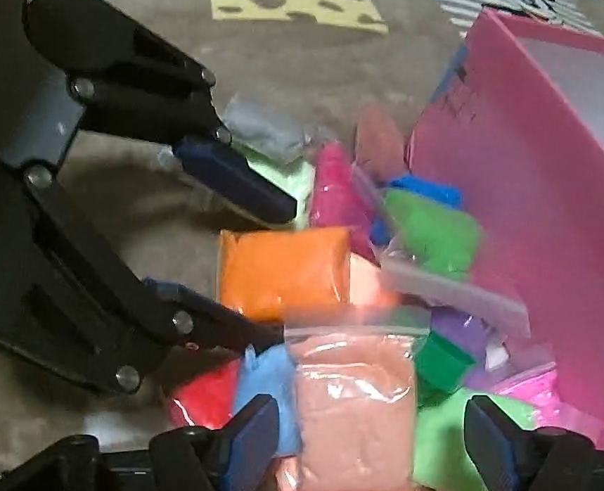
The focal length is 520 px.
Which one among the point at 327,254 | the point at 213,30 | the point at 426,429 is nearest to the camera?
the point at 426,429

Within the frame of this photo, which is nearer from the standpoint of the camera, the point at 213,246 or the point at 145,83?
the point at 145,83

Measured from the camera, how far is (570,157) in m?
0.191

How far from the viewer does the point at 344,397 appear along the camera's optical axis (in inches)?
6.74

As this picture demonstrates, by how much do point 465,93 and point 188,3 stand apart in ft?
0.732

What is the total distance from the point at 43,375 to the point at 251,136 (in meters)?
0.139

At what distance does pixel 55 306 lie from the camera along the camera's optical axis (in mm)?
130

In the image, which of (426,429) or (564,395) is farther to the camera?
(564,395)

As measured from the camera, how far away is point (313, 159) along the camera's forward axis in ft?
0.834

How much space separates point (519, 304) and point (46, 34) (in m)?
0.196

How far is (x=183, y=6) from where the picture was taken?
1.147 ft

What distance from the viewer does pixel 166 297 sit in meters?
0.158

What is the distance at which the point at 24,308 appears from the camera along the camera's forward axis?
0.124 meters

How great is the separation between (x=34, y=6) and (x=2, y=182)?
0.219 ft

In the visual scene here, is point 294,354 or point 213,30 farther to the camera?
point 213,30

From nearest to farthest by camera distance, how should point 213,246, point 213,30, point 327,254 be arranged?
point 327,254 → point 213,246 → point 213,30

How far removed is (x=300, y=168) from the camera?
25.1 centimetres

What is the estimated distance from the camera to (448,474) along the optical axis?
16.8 cm

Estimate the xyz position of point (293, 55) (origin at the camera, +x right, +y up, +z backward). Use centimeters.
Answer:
(-0.8, 12.7, -33.7)

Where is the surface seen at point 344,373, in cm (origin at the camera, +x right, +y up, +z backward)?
(1.4, -4.3, -17.3)

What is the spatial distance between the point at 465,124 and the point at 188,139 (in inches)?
5.42

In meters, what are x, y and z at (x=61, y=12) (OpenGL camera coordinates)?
(-0.088, 0.083, -0.160)

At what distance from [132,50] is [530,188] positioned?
17.4 cm
